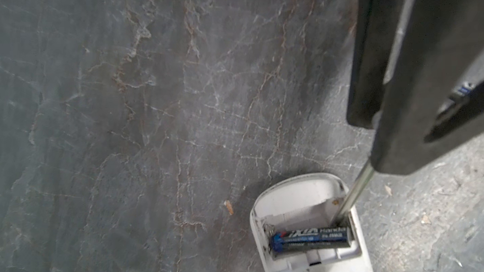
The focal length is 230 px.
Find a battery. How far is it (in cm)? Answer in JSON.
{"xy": [313, 238], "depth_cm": 11.6}
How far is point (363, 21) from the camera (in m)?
0.062
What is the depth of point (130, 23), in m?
0.134
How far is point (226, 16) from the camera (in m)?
0.125
